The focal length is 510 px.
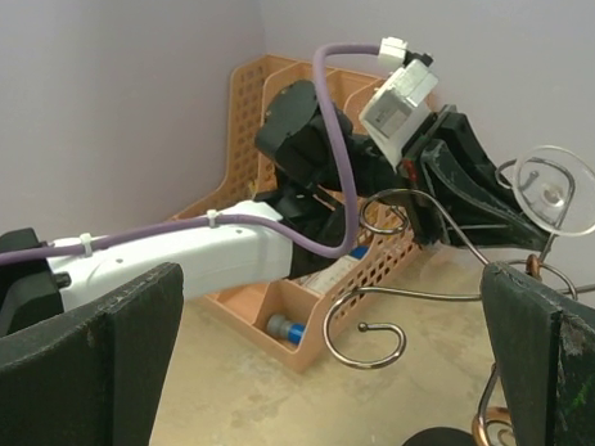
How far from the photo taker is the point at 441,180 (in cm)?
36.4

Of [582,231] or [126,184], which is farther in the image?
[126,184]

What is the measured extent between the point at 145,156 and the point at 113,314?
0.714m

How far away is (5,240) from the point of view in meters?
0.368

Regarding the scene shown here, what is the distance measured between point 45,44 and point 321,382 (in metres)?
0.542

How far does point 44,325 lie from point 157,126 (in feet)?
2.352

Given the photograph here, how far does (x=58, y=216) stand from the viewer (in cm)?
72.1

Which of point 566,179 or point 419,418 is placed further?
point 419,418

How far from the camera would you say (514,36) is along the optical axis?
56.9cm

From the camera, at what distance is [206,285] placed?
398 mm

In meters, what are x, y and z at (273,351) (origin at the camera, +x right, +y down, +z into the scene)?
(-0.032, 0.172, 0.683)

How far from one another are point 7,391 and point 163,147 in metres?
0.758

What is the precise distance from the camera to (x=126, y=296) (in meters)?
0.116

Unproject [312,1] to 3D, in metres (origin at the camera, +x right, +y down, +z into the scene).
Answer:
(0.024, -0.332, 0.752)

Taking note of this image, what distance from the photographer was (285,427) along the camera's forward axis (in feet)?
1.995

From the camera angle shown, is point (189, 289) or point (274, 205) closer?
point (189, 289)

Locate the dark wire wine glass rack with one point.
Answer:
[485,408]

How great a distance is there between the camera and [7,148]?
644 mm
